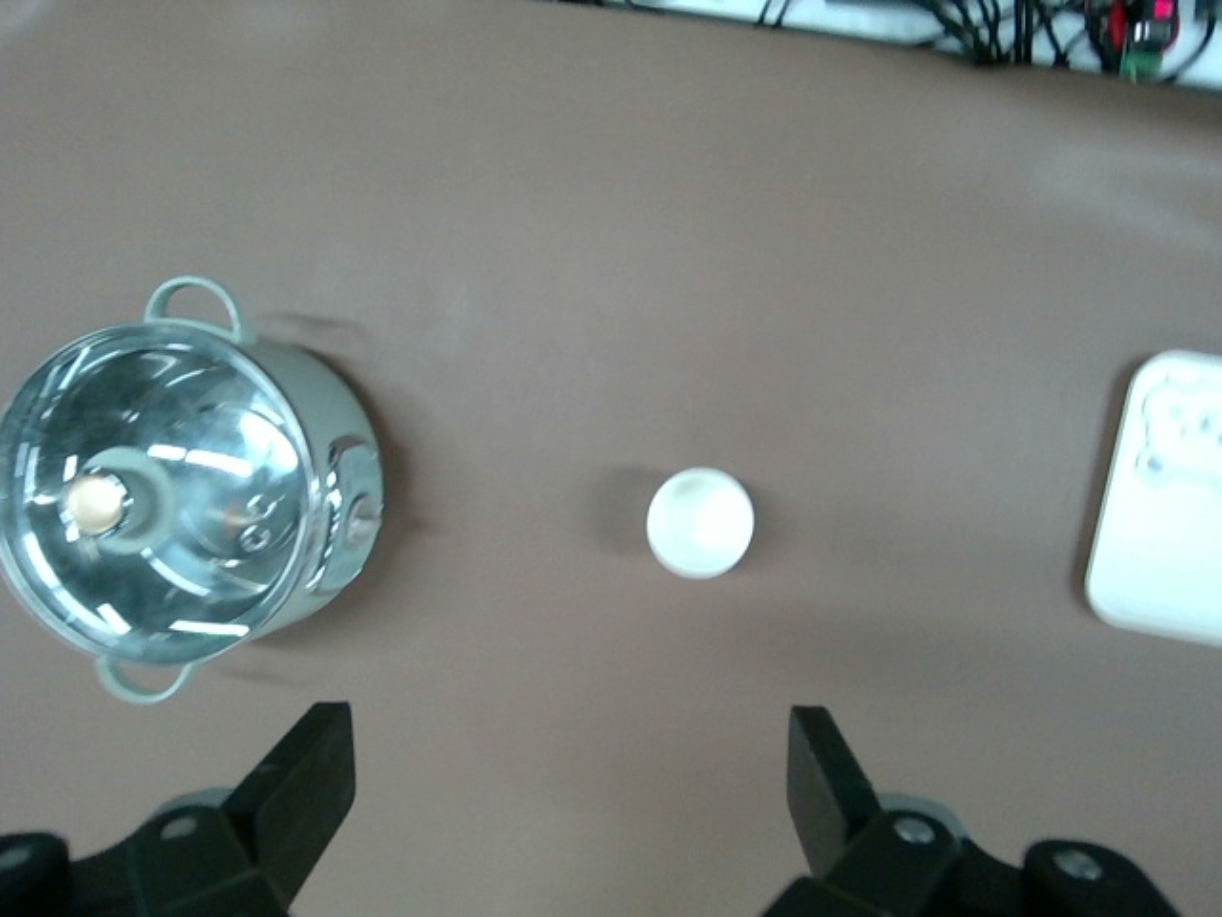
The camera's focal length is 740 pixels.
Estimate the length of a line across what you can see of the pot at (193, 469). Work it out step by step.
True size ≈ 24.2 cm
Edge pixels: (84, 337), (270, 628)
Apparent size = sqrt((270 - 84)^2 + (628 - 337)^2) = 345 px
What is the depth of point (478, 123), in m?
0.622
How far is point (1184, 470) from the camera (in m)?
0.597
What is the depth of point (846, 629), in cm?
62.3
